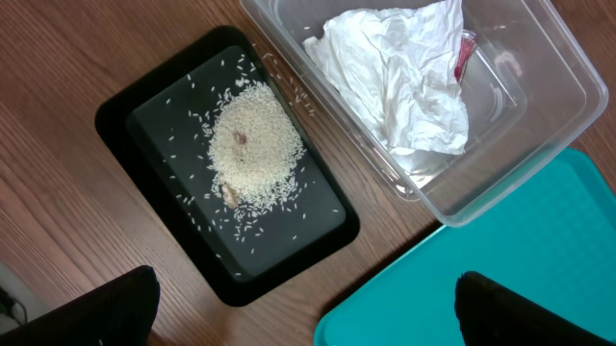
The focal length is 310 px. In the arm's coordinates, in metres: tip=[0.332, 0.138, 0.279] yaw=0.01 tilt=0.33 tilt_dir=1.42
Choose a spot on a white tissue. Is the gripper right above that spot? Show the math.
White tissue: at (383, 54)
Going straight down, the gripper lands at: (295, 170)
Gap right in the picture ≈ 0.089 m
Gap up in the picture ≈ 0.127 m
Picture right, in the arm's axes = (cos(yaw), sin(yaw)) = (cos(0.01), sin(0.01)) = (1.000, 0.010)
Picture up, in the arm's axes = (-sin(yaw), cos(yaw)) = (-0.010, 1.000)
Move = gap right × picture right + gap up × picture up = 0.089 × (1.000, 0.010) + 0.127 × (-0.010, 1.000) = (0.088, 0.128) m
New position = tip + move = (0.332, 0.138) + (0.088, 0.128) = (0.420, 0.266) m
Distance to move = √(0.088² + 0.128²) = 0.155 m
Lined up (within 0.02 m)? 0.155 ≥ 0.02, so no
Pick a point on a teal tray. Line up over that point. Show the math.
Teal tray: at (537, 244)
Going straight down, the gripper lands at: (295, 170)
Gap right in the picture ≈ 0.314 m
Gap up in the picture ≈ -0.096 m
Picture right, in the arm's axes = (cos(yaw), sin(yaw)) = (cos(0.01), sin(0.01)) = (1.000, 0.010)
Picture up, in the arm's axes = (-sin(yaw), cos(yaw)) = (-0.010, 1.000)
Move = gap right × picture right + gap up × picture up = 0.314 × (1.000, 0.010) + (-0.096) × (-0.010, 1.000) = (0.315, -0.093) m
New position = tip + move = (0.332, 0.138) + (0.315, -0.093) = (0.647, 0.045) m
Distance to move = √(0.315² + (-0.093)²) = 0.328 m
Lined up before moving (within 0.02 m)? 0.328 ≥ 0.02, so no
